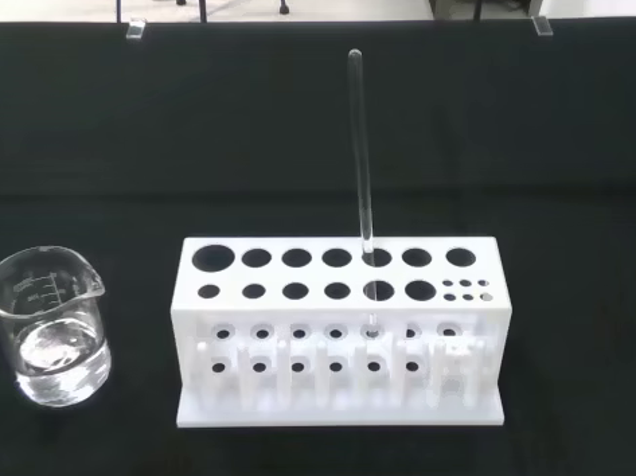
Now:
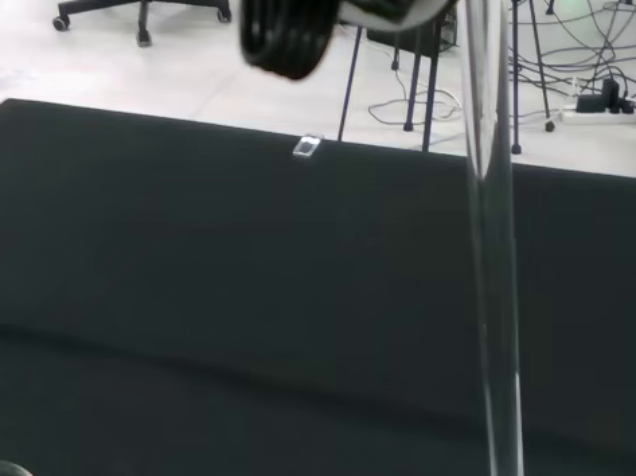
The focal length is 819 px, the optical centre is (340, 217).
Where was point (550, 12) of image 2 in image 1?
out of view
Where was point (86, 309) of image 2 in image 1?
[14, 175]
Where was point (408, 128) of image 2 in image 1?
[181, 2]
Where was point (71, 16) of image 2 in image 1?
out of view
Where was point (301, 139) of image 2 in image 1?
[129, 24]
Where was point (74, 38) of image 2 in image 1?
out of view
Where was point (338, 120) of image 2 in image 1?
[113, 2]
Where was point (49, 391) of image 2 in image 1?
[14, 231]
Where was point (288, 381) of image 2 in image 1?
[183, 193]
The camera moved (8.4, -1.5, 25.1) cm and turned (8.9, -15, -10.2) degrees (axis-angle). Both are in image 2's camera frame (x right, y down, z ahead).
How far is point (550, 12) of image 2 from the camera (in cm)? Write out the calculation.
Match in image 1: out of view, so can't triangulate
Depth by eye ≈ 331.6 cm
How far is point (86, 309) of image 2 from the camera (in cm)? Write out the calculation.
Match in image 1: (14, 175)
Lens distortion: small
Without the rotation = (14, 175) rotated by (-8.9, 15, 10.2) degrees = (244, 266)
Disparity in x = 244 - 86 = 158 px
Pixels from centre = 244 - 340 = -96 px
Depth = (focal length · move right - pixels from centre · move ahead) / disparity = (819 · 8.4 - (-96) · 25.1) / 158 = (6879.6 - (-2409.6)) / 158 = 9289.2 / 158 = 58.8 cm
